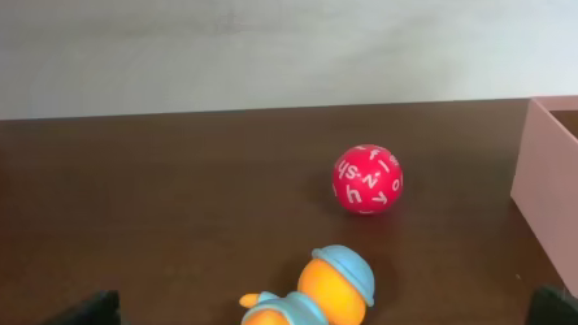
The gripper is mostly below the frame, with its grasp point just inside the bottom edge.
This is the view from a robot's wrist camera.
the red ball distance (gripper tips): 0.278 meters
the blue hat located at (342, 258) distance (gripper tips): 0.196 meters
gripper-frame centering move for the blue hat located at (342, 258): right: 0.009 meters and down: 0.114 meters
